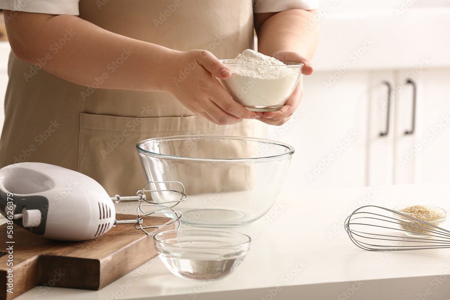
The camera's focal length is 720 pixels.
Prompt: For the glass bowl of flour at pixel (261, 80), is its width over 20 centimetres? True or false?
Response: false

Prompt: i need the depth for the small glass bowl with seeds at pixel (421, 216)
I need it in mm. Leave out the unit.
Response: 1169

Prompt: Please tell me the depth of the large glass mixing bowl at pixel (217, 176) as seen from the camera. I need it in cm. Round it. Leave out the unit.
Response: 113

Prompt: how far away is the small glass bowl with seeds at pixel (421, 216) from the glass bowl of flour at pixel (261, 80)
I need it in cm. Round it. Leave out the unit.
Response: 34

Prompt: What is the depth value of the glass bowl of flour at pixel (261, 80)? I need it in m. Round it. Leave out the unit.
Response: 1.18

